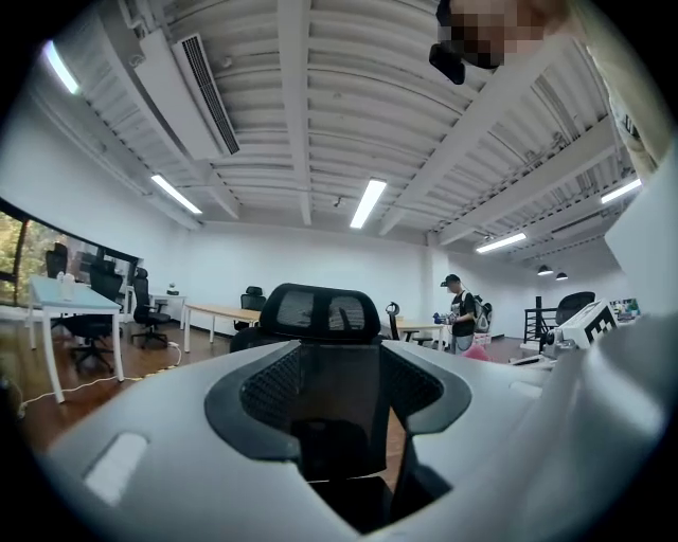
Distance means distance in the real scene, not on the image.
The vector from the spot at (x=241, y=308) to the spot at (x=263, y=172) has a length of 8.4 ft.
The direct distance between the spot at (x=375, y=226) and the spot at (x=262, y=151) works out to 9.0 ft.
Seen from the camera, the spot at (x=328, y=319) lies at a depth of 1.6 ft.
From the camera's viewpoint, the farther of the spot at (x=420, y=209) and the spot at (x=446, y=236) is the spot at (x=446, y=236).
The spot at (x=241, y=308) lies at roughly 9.3 ft from the camera.
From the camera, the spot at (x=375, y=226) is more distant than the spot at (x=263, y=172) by 4.7 ft.
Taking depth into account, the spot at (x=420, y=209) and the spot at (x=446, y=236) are 4.0 ft apart.
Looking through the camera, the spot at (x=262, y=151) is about 6.0 ft away.
